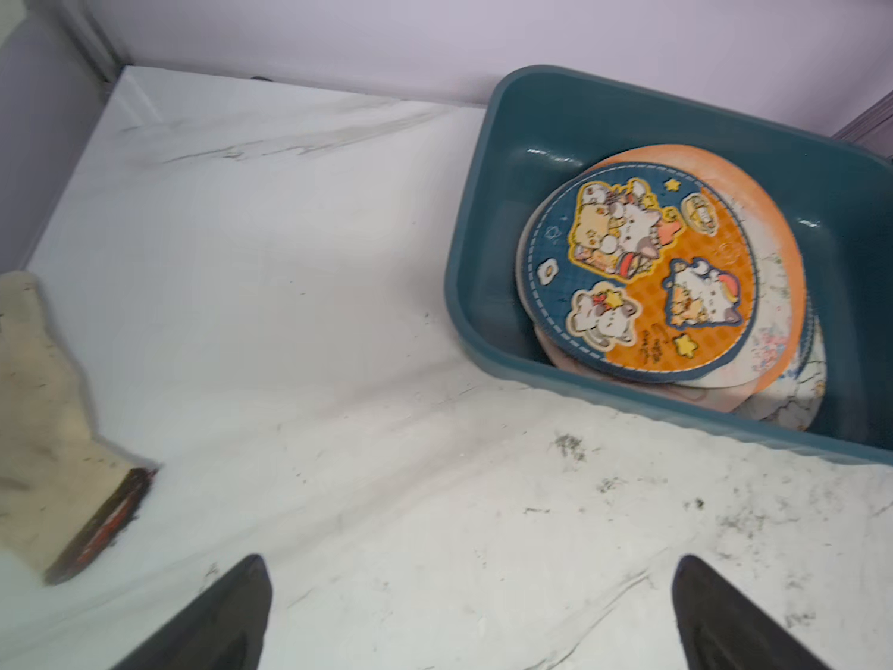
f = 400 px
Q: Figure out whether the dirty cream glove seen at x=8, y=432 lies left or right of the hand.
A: Horizontally, the dirty cream glove seen at x=8, y=432 is offset from the gripper to the left.
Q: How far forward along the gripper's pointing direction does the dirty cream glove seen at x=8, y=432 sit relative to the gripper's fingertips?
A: The remaining forward travel before the fingers are even with the dirty cream glove seen at x=8, y=432 is 13.7 cm.
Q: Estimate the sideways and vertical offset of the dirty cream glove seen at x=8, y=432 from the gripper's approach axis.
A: To line the gripper up with the dirty cream glove seen at x=8, y=432 in its own frame, it should move 29.2 cm left and 6.5 cm down.
